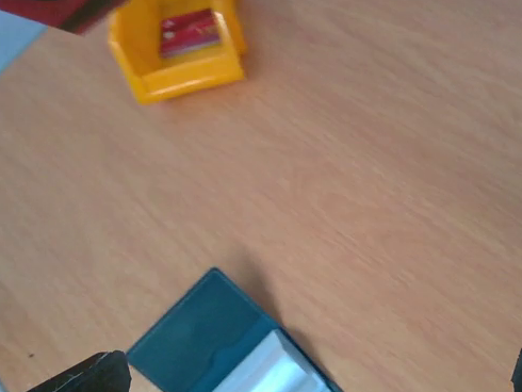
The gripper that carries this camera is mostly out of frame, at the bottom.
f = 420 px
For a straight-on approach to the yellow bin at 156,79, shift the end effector 172 millimeters left and 21 millimeters up.
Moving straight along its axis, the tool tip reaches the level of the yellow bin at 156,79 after 383 millimeters.
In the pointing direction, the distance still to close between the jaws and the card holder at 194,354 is 192 millimeters.
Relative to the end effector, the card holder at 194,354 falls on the left.
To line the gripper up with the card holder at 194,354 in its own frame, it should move 104 millimeters left and 173 millimeters down.
